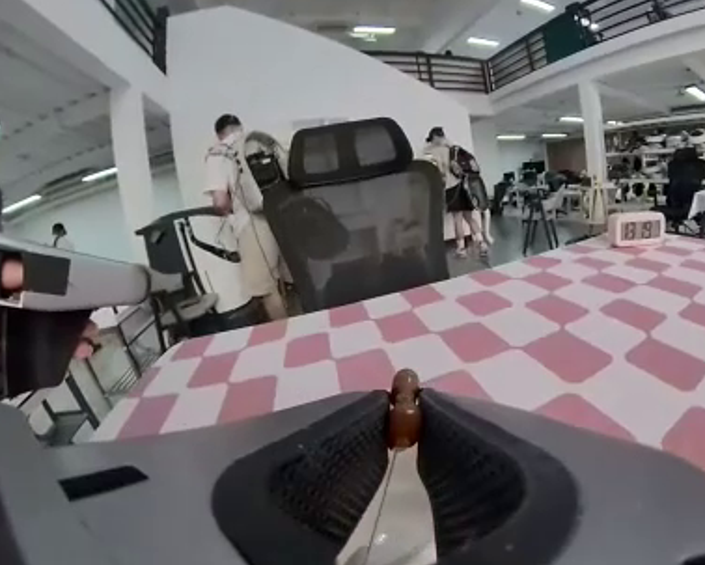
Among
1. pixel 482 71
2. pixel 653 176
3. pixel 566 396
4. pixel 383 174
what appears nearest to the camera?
pixel 566 396

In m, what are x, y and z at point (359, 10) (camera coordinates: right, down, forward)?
(-0.126, -6.734, 5.228)

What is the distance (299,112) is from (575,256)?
3575 millimetres

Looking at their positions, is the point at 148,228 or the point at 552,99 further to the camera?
the point at 552,99

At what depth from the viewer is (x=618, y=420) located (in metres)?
0.175

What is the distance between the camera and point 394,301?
20.77 inches

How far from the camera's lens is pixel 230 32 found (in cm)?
273.2

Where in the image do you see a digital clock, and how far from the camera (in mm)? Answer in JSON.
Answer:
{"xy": [638, 230], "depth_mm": 459}

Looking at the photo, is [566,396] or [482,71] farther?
[482,71]

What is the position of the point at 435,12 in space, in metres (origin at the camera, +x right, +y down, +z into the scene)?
(1.856, -6.913, 5.109)

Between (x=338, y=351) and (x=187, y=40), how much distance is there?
443.6 centimetres

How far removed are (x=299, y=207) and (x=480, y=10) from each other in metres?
7.319

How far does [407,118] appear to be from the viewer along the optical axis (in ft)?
11.513

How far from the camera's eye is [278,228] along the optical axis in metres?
0.809

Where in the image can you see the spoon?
[375,528]

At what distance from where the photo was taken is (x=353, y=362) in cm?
37.0

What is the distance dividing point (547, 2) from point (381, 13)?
4.080 metres

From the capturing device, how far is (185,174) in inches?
126.42

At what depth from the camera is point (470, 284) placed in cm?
52.2
